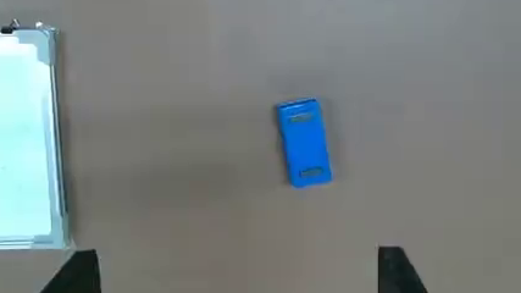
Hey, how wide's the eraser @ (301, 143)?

It's about 0.056 m across.

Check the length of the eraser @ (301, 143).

About 0.112 m, I think.

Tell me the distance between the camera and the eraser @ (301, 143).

Estimated at 0.603 m.

